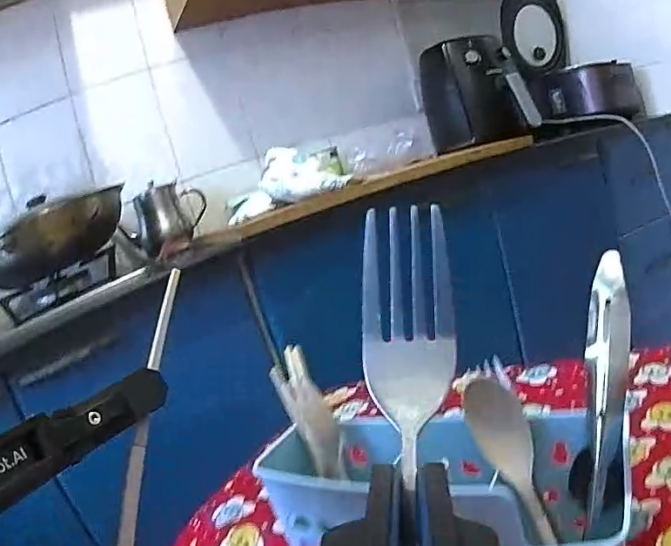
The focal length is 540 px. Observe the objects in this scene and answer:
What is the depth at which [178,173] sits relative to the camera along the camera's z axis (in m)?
1.21

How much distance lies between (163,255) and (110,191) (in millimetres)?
250

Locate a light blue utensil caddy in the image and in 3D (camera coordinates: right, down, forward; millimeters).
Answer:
(576, 529), at (125, 133, 236)

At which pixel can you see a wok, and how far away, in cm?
[54, 232], 78.5 cm

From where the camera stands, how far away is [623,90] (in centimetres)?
121.9

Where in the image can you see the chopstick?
(160, 324)

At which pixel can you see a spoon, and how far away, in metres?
(502, 428), 0.243 metres

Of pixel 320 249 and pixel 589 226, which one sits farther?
pixel 589 226

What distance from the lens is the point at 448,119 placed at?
4.101 feet

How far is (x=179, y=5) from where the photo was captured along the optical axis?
3.560ft

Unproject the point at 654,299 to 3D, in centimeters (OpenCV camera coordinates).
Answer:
(83.0, 5.1, 122.2)

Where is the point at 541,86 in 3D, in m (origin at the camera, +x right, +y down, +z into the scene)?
(0.544, -0.527, 1.326)

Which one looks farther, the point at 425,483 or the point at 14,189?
the point at 14,189

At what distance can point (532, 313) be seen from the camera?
1021mm

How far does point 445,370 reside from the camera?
14.3 cm

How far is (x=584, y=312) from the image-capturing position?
109.9 cm

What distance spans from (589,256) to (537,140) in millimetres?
294

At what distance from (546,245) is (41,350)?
932 millimetres

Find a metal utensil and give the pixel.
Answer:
[607, 350]

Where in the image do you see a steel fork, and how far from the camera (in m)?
[410,373], 0.145 m

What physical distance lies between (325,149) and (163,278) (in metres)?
0.77

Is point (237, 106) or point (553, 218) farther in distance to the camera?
point (237, 106)

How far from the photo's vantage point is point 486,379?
0.24m
